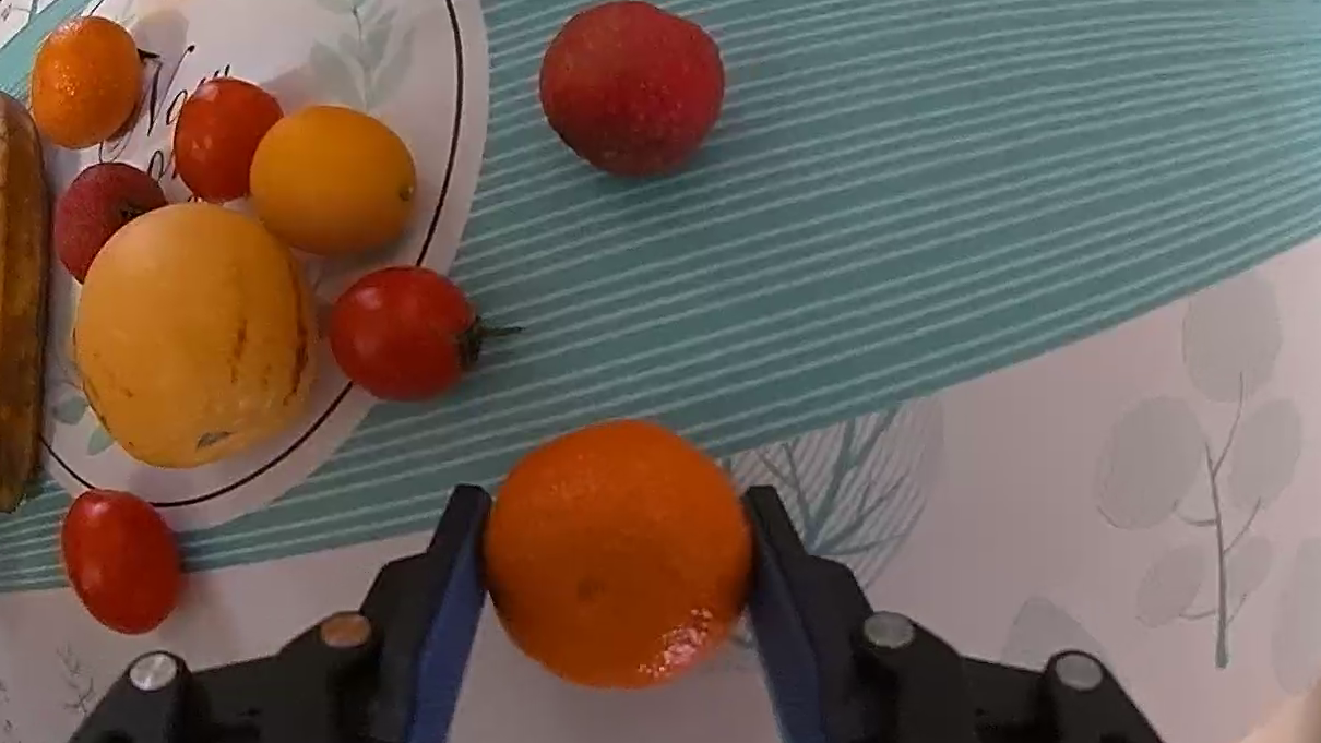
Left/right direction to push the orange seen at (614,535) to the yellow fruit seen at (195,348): left.
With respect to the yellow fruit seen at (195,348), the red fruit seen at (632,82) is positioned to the right in the frame.
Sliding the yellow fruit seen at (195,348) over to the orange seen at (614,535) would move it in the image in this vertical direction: down.
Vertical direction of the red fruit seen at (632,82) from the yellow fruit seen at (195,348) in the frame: up
